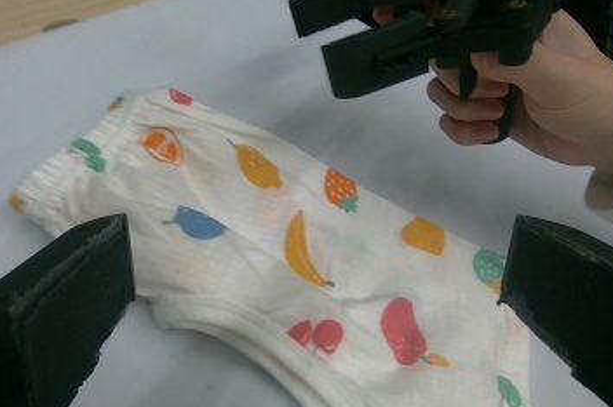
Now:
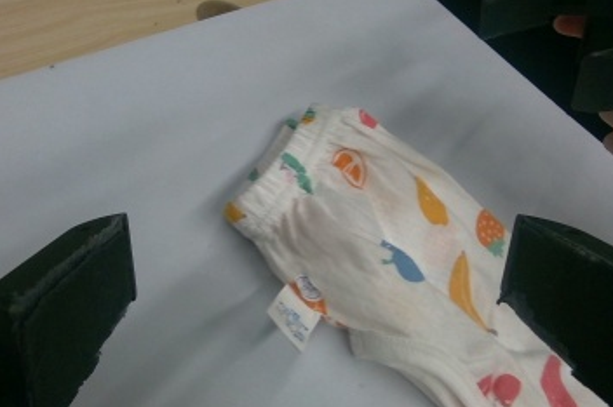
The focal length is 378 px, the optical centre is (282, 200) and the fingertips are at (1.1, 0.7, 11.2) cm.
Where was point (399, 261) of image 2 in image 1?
[190, 221]
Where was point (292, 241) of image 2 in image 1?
[73, 218]
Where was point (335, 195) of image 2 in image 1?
[133, 171]
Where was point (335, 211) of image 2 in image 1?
[129, 185]
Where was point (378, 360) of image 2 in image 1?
[173, 324]
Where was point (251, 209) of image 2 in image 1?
[30, 194]
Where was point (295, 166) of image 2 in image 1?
[87, 149]
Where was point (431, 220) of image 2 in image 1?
[258, 183]
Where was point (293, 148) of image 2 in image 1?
[93, 134]
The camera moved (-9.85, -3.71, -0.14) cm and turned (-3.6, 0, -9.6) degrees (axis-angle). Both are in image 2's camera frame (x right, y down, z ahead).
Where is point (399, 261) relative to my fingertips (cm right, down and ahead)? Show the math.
Same point in image 1: (190, 221)
Lens distortion: small
Corrected for the turn = (190, 221) rotated by (3.6, 0, 9.6) degrees = (190, 182)
Parallax in x = 190 - 399 = -209 px
Pixels from centre = 190 - 282 = -92 px
Depth = (focal length * move right - pixels from centre * move ahead) / parallax = (378 * (-9.85) - (-92) * (-0.14)) / (-209) = (-3723.3 - 12.88) / (-209) = -3736.18 / (-209) = 17.9 cm
Right of the camera = (x - centre x) * depth / focal length = (399 - 282) * 17.9 / 378 = 5.5 cm
Down from the camera = (y - centre y) * depth / focal length = (261 - 200) * 17.9 / 378 = 2.9 cm
Offset = (right, down, depth) - fingertips = (5.5, 2.9, 17.9) - (1.1, 0.7, 11.2) = (4.4, 2.2, 6.7) cm
If I closed now, would that point be between the fingertips? no
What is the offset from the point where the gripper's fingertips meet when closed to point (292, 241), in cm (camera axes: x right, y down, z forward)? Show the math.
Same point in image 1: (73, 218)
Lens distortion: small
Corrected for the turn = (73, 218) rotated by (3.6, 0, 9.6) degrees = (75, 159)
Parallax in x = 75 - 292 = -217 px
Pixels from centre = 75 - 282 = -207 px
Depth = (focal length * move right - pixels from centre * move ahead) / parallax = (378 * (-9.85) - (-207) * (-0.14)) / (-217) = (-3723.3 - 28.98) / (-217) = -3752.28 / (-217) = 17.3 cm
Right of the camera = (x - centre x) * depth / focal length = (292 - 282) * 17.3 / 378 = 0.5 cm
Down from the camera = (y - centre y) * depth / focal length = (241 - 200) * 17.3 / 378 = 1.9 cm
Offset = (right, down, depth) - fingertips = (0.5, 1.9, 17.3) - (1.1, 0.7, 11.2) = (-0.6, 1.2, 6.1) cm
If I closed now, would that point be between the fingertips? no
